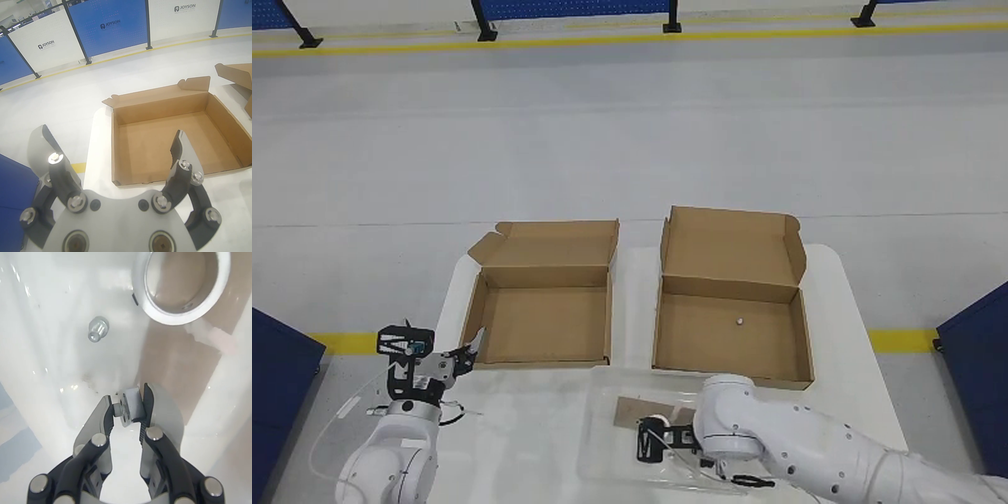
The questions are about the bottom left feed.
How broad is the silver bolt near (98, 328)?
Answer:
0.5 in.
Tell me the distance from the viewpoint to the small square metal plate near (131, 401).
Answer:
4.7 in.
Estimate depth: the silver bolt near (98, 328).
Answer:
4.5 in.
